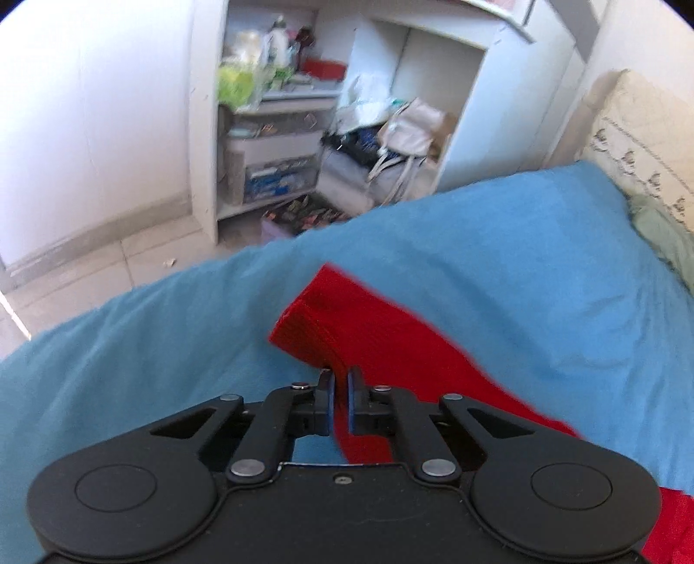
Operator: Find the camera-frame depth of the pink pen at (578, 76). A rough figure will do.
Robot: I can't tell, because I don't see any pink pen.
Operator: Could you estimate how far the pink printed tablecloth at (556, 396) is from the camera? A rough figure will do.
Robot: I can't spot any pink printed tablecloth.
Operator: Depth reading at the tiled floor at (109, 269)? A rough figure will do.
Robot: 76 cm
